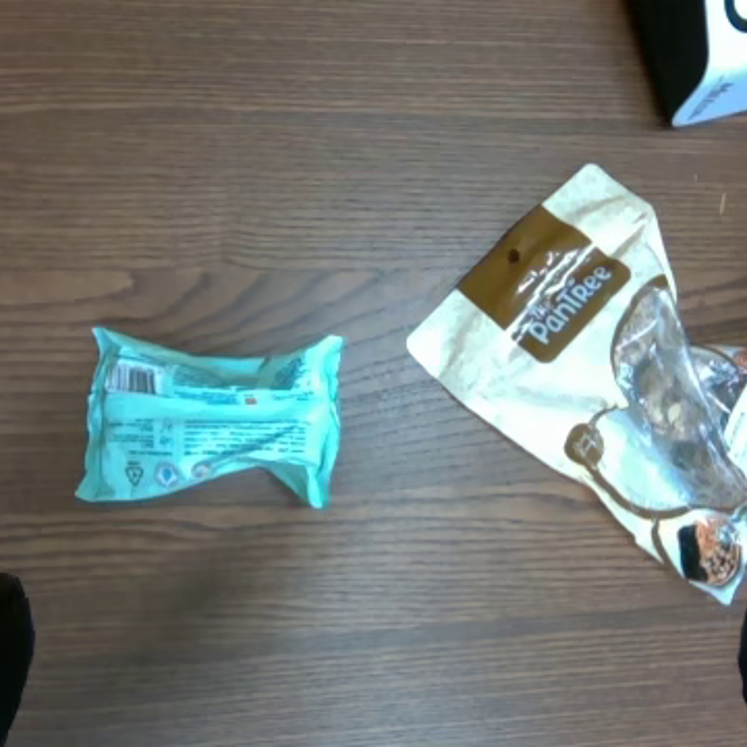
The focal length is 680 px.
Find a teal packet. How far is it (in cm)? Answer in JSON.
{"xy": [196, 418], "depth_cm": 31.9}
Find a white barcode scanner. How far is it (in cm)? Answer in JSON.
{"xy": [735, 50], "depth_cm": 34.7}
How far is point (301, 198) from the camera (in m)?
0.37
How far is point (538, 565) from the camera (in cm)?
37.2
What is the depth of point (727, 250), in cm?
40.6
